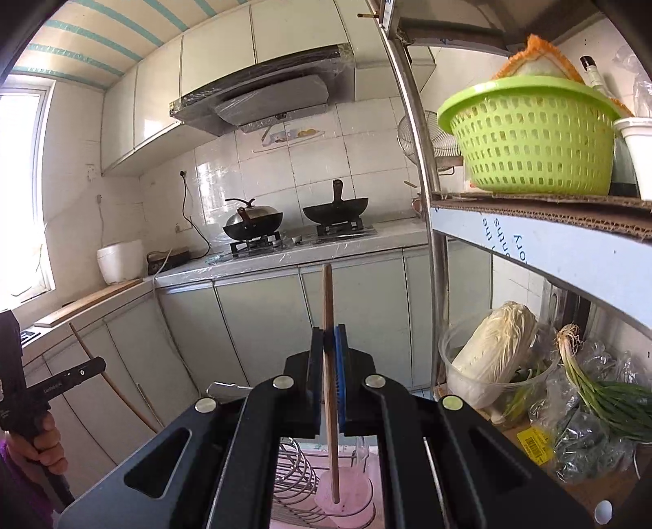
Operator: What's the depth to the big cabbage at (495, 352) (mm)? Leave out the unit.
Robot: 324
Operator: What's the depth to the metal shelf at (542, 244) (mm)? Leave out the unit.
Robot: 130
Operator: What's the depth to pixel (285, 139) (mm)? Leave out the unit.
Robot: 1319
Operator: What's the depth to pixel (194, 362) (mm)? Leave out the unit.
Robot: 1123
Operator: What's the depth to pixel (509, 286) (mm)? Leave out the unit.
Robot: 736
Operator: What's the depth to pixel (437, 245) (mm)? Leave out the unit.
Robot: 414
